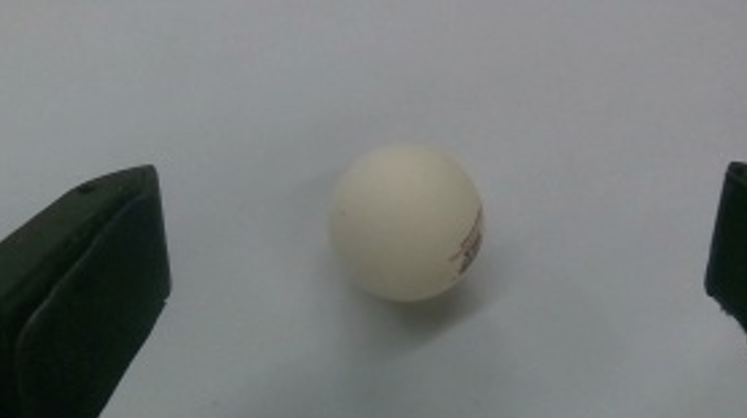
gripper aperture needed for the ball in centimeters?
4 cm.
Depth of the ball from the viewer in centimeters?
13 cm.
